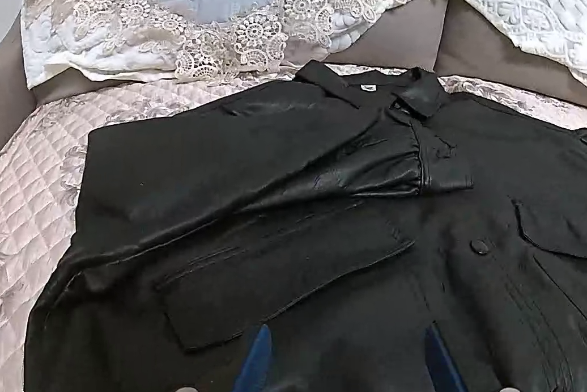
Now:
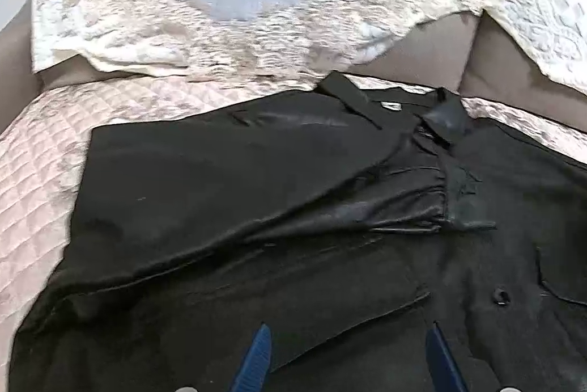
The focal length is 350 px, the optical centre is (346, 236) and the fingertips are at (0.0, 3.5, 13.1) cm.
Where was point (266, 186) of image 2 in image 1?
[255, 162]
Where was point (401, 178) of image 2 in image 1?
[378, 148]
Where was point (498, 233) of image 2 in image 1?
[476, 192]
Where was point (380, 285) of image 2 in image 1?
[366, 240]
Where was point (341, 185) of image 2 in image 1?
[324, 157]
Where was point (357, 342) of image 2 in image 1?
[347, 288]
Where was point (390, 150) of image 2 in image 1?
[367, 124]
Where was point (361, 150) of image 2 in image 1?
[340, 126]
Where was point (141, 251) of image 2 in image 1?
[146, 226]
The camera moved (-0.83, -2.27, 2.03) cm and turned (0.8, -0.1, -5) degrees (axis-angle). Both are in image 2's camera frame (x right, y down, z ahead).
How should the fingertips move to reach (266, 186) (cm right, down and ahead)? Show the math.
Same point in image 1: (255, 162)
Lens distortion: too large to triangulate
Depth by eye ≈ 22.8 cm
Right of the camera = (x − centre x) × depth ÷ focal length = (266 − 346) × 22.8 ÷ 350 = -5.2 cm
Down from the camera = (y − centre y) × depth ÷ focal length = (186 − 236) × 22.8 ÷ 350 = -3.3 cm
From the fingertips = (right, down, depth) − fingertips = (-5.2, -3.3, 22.8) − (0.0, 3.5, 13.1) = (-5.2, -6.8, 9.7) cm
Would closing now pinch that exact spot? no
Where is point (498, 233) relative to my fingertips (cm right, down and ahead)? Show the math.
Same point in image 1: (476, 192)
Lens distortion: too large to triangulate
Depth by eye ≈ 27.1 cm
Right of the camera ≈ 12.7 cm
Down from the camera ≈ -0.2 cm
From the fingertips = (right, down, depth) − fingertips = (12.7, -0.2, 27.1) − (0.0, 3.5, 13.1) = (12.7, -3.7, 14.0) cm
Would closing now pinch that exact spot? no
